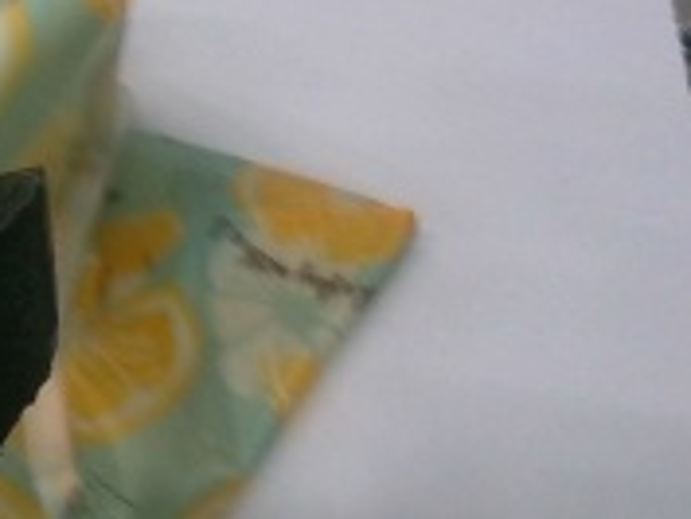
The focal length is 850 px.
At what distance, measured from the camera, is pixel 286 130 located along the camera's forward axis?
25.0 cm

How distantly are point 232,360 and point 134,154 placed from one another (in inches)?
2.62

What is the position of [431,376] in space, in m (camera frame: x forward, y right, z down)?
(0.189, 0.018, 0.025)

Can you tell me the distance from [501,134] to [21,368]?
18.4cm

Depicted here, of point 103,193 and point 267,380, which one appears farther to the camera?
point 103,193

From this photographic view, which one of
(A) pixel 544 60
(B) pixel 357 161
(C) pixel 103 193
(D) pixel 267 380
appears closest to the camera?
(D) pixel 267 380

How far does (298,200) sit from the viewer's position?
19.9 cm

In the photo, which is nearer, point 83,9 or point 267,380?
point 83,9

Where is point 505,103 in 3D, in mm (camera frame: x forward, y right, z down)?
(258, 48, -48)

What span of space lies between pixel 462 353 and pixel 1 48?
0.378ft

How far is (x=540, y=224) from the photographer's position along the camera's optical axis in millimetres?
221

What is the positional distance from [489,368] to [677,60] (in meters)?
0.140

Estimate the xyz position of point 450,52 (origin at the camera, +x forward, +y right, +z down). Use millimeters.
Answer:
(277, 35, -68)

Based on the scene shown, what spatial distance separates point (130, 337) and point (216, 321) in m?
0.017

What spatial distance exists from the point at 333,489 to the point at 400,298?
0.167ft

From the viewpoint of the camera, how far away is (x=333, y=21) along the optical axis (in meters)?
0.292

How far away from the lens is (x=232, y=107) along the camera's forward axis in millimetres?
258

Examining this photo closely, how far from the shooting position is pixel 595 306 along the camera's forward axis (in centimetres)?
20.2

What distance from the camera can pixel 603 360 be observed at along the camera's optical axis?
0.192m

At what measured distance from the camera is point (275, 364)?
6.78 inches

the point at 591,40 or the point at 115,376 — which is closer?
the point at 115,376

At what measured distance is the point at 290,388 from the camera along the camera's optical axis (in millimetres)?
171

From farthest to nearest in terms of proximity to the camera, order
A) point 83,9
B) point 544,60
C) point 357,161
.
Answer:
point 544,60 → point 357,161 → point 83,9
